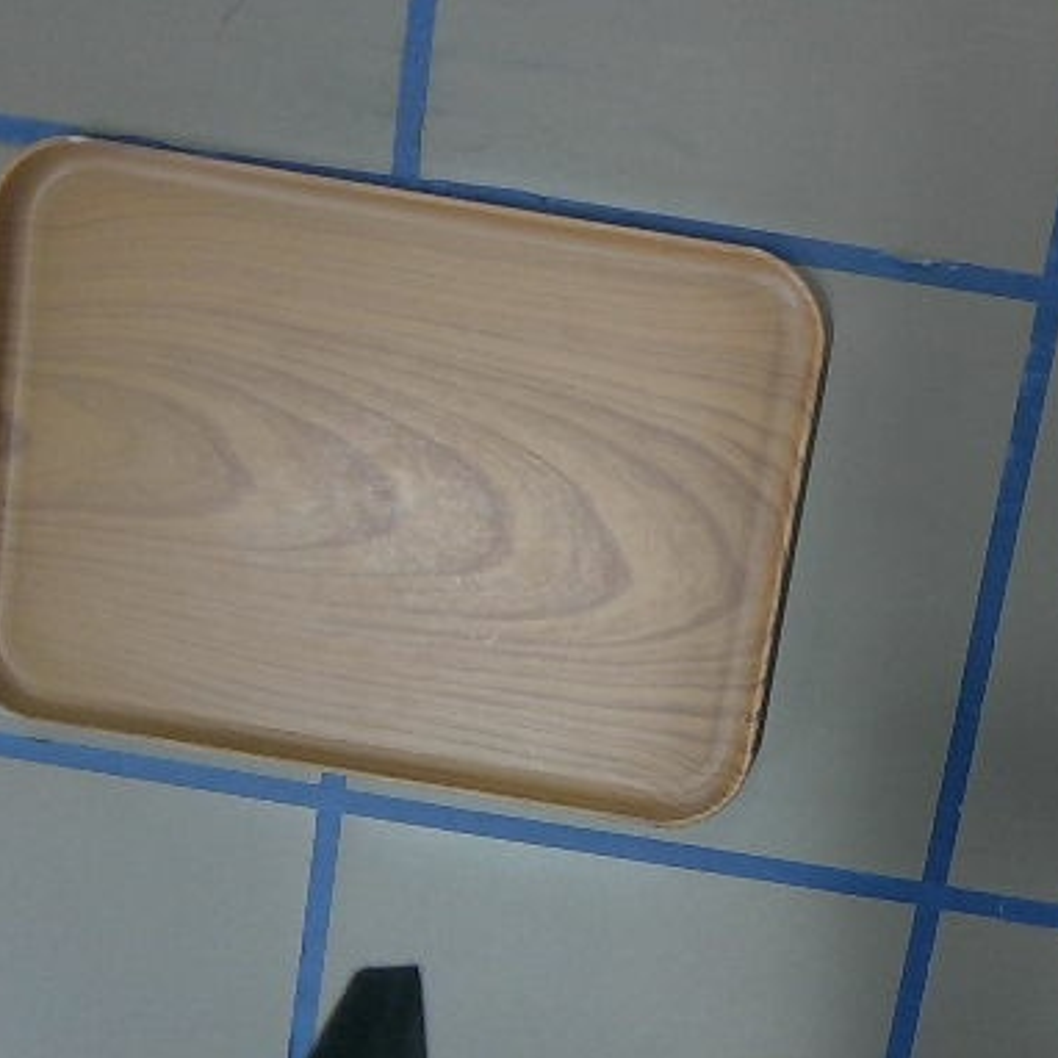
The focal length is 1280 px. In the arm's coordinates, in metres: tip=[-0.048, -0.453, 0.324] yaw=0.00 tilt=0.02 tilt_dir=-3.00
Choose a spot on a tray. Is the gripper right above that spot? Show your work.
Tray: at (394, 472)
Going straight down, the gripper lands at: (766, 580)
Offset right in the image ~ -0.142 m
Offset up in the image ~ 0.045 m
Image right, in the arm's axes = (cos(yaw), sin(yaw)) = (cos(0.00), sin(0.00)) = (1.000, 0.000)
Image up, in the arm's axes = (-sin(yaw), cos(yaw)) = (0.000, 1.000)
Move = offset right * image right + offset up * image up = -0.142 * (1.000, 0.000) + 0.045 * (0.000, 1.000) = (-0.142, 0.045) m
Target = tip + move = (-0.048, -0.453) + (-0.142, 0.045) = (-0.190, -0.408) m
Length of the move = sqrt((-0.142)**2 + 0.045**2) = 0.149 m
Lined up (within 0.02 m)? 0.149 >= 0.02, so no
